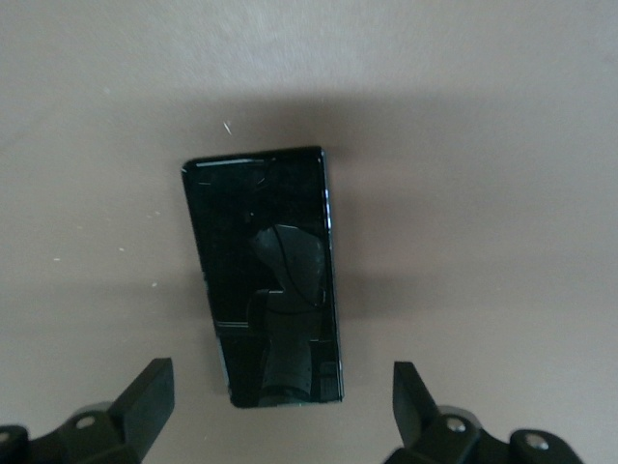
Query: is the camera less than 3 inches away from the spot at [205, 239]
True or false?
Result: False.
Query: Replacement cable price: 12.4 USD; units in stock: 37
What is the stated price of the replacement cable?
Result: The replacement cable is priced at 12.4 USD.
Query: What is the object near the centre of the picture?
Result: It is a black smartphone.
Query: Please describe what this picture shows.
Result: A black smartphone lies on a plain, light-coloured surface, with the two dark jaws of a gripper visible at the lower edge.
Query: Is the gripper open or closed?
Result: Open
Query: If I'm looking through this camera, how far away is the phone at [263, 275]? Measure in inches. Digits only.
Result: 8
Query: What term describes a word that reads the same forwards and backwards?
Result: A palindrome
